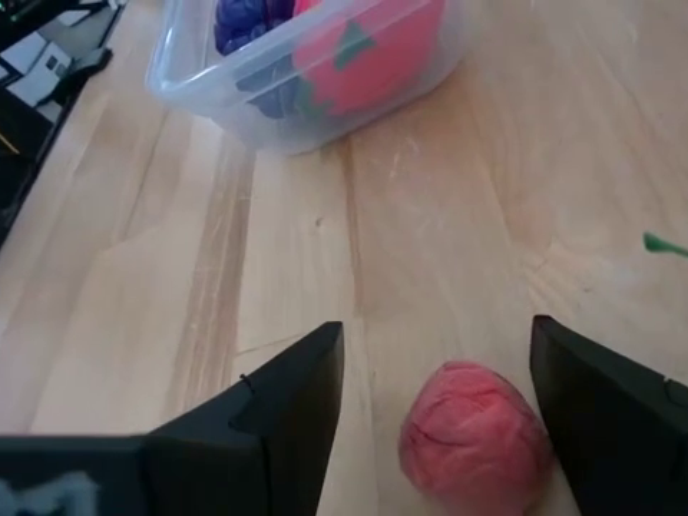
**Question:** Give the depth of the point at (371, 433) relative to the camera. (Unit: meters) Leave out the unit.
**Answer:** 0.131

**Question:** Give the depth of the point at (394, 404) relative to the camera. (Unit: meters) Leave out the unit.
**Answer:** 0.132

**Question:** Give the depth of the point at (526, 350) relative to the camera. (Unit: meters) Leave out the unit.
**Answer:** 0.121

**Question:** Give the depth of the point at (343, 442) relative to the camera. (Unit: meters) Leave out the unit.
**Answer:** 0.133

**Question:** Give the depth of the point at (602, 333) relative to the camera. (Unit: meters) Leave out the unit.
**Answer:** 0.113

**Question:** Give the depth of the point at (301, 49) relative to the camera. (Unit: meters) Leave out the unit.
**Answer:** 0.159

